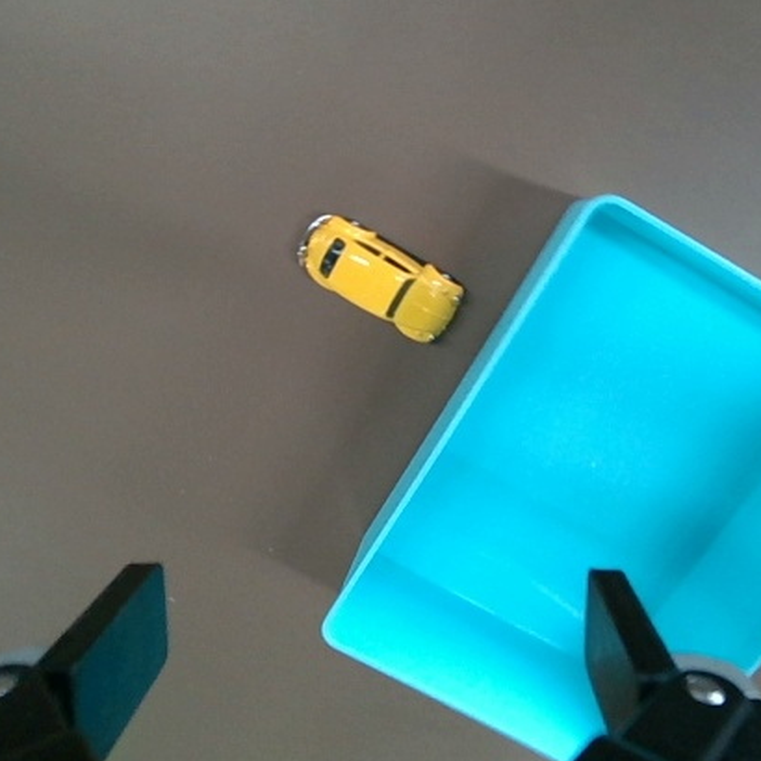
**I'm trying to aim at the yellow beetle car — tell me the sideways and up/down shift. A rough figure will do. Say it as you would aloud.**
Left: four centimetres, up: seven centimetres.

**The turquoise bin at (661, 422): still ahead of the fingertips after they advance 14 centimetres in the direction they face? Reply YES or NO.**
YES.

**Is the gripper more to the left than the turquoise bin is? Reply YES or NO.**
YES.

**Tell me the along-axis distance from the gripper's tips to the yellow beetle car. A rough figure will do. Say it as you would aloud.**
Thirty centimetres.

